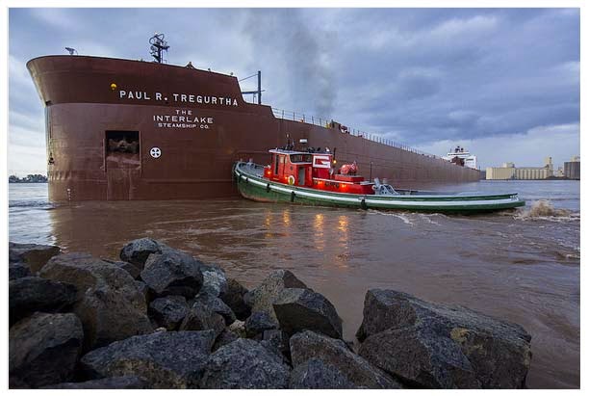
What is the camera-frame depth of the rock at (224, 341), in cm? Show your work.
Edges: (212, 350), (239, 335)
Actual span across the line of sight ≈ 25.3 cm
Span in the image = √((239 - 212)² + (350 - 335)²) = 31 px
Focal length ≈ 320 px
Distance = focal length · actual span / span in the image = 320 · 25.3 / 31 = 261.2 cm
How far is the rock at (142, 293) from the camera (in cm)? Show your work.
Edges: (138, 280), (146, 304)
Actual span across the line of sight ≈ 23.0 cm
Span in the image = √((146 - 138)² + (304 - 280)²) = 25 px
Distance = focal length · actual span / span in the image = 320 · 23.0 / 25 = 294.4 cm
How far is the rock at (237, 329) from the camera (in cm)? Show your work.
Edges: (228, 328), (245, 328)
Actual span across the line of sight ≈ 15.3 cm
Span in the image = 245 - 228 = 17 px
Distance = focal length · actual span / span in the image = 320 · 15.3 / 17 = 288.0 cm
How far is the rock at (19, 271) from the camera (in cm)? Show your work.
Edges: (8, 271), (30, 271)
Actual span across the line of sight ≈ 16.9 cm
Span in the image = 30 - 8 = 22 px
Distance = focal length · actual span / span in the image = 320 · 16.9 / 22 = 245.8 cm
